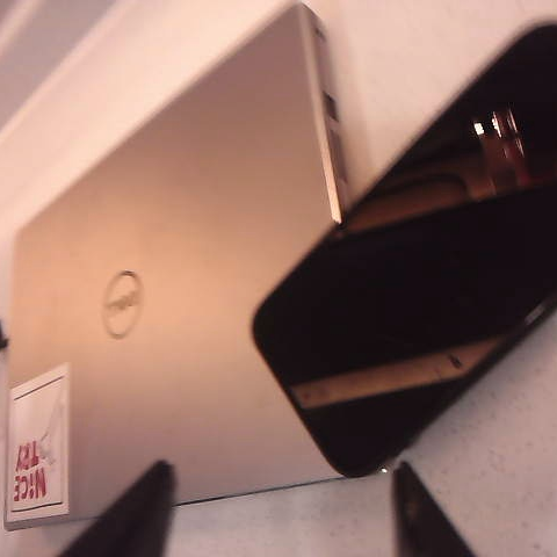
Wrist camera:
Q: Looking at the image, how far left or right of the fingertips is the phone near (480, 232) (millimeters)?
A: I'd say 56 millimeters to the right.
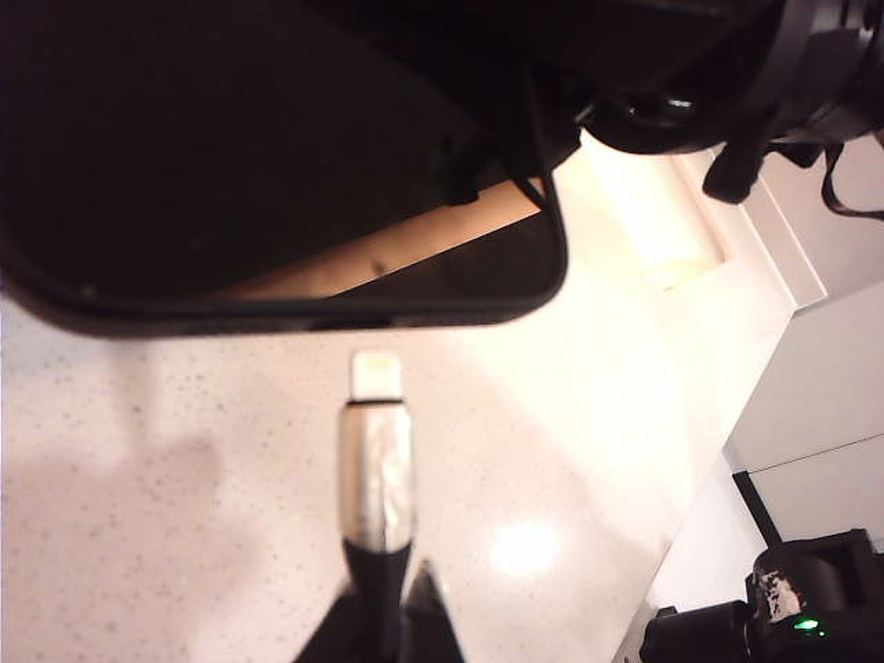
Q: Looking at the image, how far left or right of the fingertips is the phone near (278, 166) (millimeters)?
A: I'd say 14 millimeters to the left.
